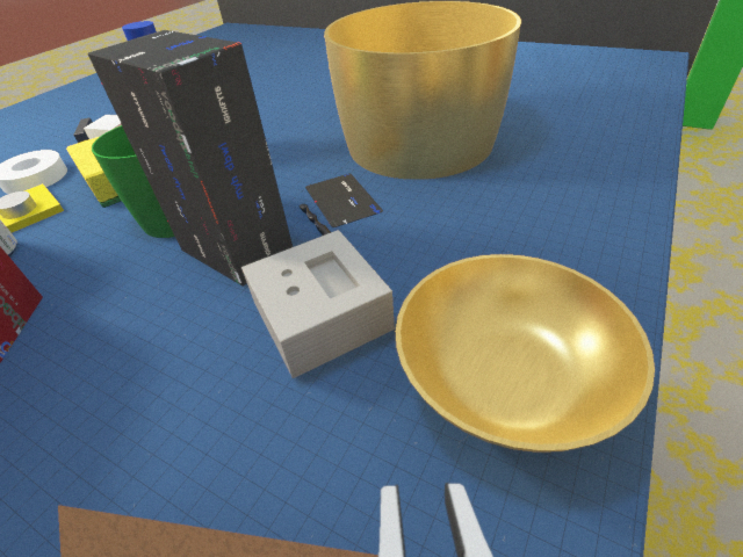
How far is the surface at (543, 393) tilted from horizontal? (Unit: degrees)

0°

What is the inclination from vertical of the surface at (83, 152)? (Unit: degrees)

90°

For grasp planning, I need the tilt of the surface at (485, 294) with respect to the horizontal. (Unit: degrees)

50°

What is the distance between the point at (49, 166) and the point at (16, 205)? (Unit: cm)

9 centimeters

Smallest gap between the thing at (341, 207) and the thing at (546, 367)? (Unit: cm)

14 centimeters

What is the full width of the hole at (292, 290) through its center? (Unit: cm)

1 centimeter

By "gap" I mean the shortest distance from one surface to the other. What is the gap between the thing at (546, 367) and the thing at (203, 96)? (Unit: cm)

14 centimeters

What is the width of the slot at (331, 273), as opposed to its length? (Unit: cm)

2 centimeters

